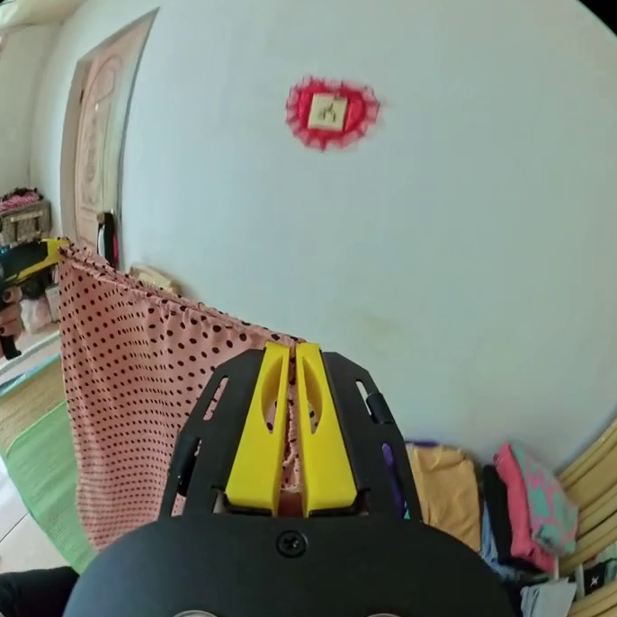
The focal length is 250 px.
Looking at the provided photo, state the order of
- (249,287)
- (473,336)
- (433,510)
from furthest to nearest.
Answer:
1. (249,287)
2. (473,336)
3. (433,510)

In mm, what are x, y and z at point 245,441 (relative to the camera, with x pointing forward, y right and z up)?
(66, -18, -39)

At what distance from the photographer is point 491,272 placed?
1.937 feet

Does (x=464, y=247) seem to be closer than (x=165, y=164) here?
Yes

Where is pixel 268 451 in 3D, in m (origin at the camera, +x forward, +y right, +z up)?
(0.063, -0.011, -0.040)

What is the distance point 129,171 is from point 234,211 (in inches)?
28.28

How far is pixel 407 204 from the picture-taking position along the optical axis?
63.6cm

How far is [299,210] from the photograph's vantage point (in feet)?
2.483

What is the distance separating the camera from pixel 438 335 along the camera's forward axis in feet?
2.302

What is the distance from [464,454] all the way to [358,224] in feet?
2.708

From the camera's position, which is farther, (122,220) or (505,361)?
(122,220)

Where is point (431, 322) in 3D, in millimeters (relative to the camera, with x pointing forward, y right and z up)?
(701, 364, -32)

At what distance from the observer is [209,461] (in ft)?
0.189

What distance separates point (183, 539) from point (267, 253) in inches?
33.67

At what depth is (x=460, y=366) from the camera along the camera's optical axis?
0.693 m

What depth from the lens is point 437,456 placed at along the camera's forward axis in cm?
65.4

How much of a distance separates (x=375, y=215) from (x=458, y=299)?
1.079 feet

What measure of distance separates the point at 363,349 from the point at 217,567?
0.823 m

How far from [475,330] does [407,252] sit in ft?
0.979

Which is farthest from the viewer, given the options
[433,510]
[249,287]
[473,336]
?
[249,287]

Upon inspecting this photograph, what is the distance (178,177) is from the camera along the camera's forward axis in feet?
2.873

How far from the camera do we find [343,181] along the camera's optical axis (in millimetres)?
681

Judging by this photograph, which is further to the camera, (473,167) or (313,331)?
(313,331)
